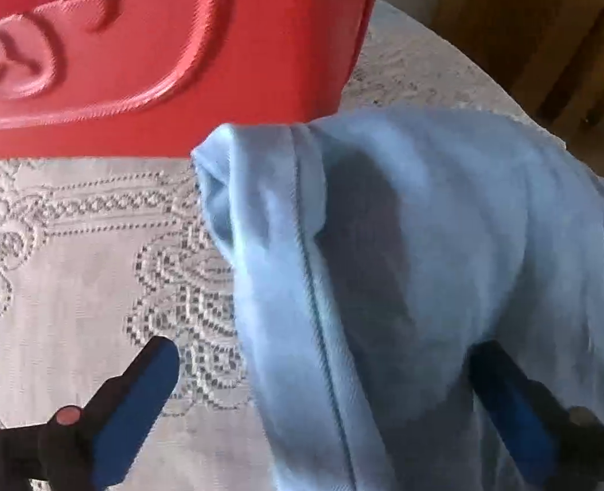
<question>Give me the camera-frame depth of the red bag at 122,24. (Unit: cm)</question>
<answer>10.9 cm</answer>
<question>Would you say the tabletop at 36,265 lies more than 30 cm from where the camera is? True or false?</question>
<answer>false</answer>
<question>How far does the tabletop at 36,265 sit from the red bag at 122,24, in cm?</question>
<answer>13.7 cm</answer>
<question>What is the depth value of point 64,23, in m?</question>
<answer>0.102 m</answer>
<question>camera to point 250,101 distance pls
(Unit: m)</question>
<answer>0.153 m</answer>
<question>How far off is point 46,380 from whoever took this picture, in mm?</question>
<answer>136 mm</answer>
